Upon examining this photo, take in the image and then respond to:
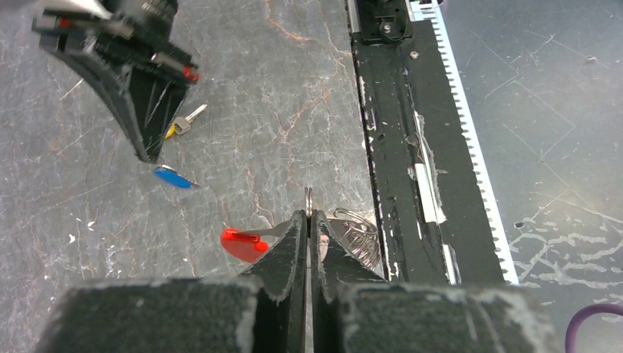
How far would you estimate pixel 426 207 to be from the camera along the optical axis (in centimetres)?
36.3

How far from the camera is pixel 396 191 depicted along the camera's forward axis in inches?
14.71

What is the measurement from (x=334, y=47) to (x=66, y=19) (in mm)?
316

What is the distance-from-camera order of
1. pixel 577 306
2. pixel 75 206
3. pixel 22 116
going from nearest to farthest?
pixel 577 306
pixel 75 206
pixel 22 116

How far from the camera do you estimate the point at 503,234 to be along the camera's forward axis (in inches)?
13.55

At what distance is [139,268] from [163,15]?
10.18 inches

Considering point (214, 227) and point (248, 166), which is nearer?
point (214, 227)

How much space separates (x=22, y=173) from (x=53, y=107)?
0.329 feet

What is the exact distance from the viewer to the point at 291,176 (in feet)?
1.28

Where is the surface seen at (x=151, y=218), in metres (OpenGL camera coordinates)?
(-0.185, -0.048, -0.383)

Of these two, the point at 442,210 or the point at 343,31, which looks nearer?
the point at 442,210

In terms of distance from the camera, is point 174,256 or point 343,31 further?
point 343,31

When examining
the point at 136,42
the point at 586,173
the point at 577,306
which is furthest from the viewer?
the point at 586,173

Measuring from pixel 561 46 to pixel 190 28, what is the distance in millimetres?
515

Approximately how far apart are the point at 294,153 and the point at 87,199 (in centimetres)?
25.5

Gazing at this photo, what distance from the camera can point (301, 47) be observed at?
1.521 ft

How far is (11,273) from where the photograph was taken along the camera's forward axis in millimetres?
370

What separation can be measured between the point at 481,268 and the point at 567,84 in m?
0.27

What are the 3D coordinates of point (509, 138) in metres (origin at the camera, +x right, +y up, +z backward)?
(0.232, 0.045, -0.385)

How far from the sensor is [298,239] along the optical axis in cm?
11.1

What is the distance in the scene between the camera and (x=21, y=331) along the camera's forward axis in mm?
346

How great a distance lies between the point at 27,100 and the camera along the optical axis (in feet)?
1.52

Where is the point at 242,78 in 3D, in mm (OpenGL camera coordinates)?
(-94, 133, -450)
